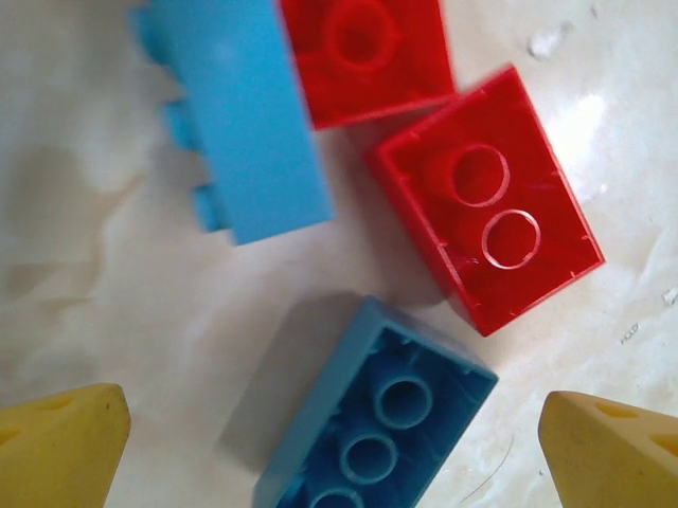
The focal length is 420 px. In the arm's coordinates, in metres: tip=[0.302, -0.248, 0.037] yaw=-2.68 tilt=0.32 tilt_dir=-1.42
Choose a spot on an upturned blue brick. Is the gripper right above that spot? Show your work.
Upturned blue brick: pixel (371, 423)
Going straight down, the gripper lands at: (334, 403)
Gap right in the picture ≈ 0.009 m
Gap up in the picture ≈ -0.005 m
Picture right, in the arm's axes = (cos(yaw), sin(yaw)) = (cos(-2.68), sin(-2.68)) = (-0.895, -0.445)
Picture up, in the arm's axes = (-sin(yaw), cos(yaw)) = (0.445, -0.895)
Move = gap right × picture right + gap up × picture up = 0.009 × (-0.895, -0.445) + (-0.005) × (0.445, -0.895) = (-0.010, 0.000) m
New position = tip + move = (0.302, -0.248) + (-0.010, 0.000) = (0.292, -0.248) m
Distance to move = √((-0.010)² + 0.000²) = 0.010 m
Lined up (within 0.02 m)? 0.010 < 0.02, so yes
